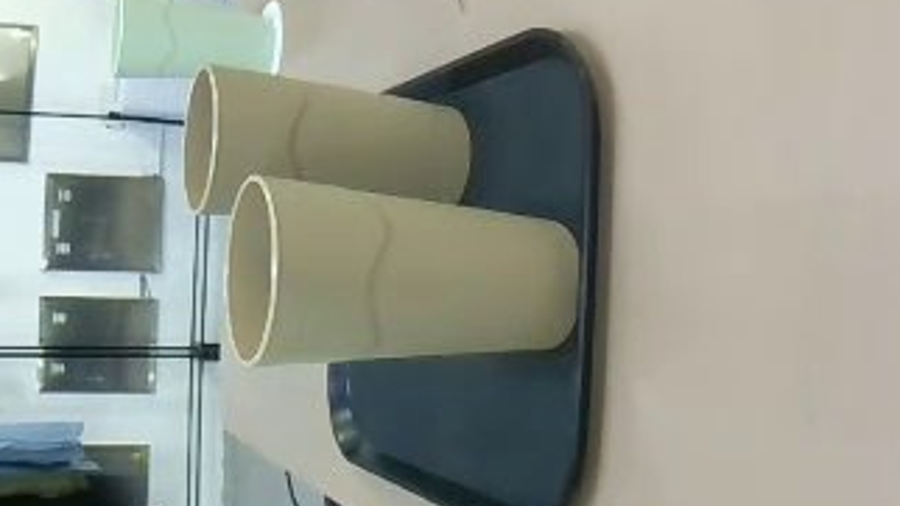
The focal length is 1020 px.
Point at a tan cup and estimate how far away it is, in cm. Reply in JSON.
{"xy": [255, 124], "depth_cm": 55.2}
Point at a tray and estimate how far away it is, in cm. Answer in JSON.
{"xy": [479, 434], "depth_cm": 57.7}
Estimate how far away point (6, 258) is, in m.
4.23
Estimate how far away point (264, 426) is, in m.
1.00
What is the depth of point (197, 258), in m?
4.46
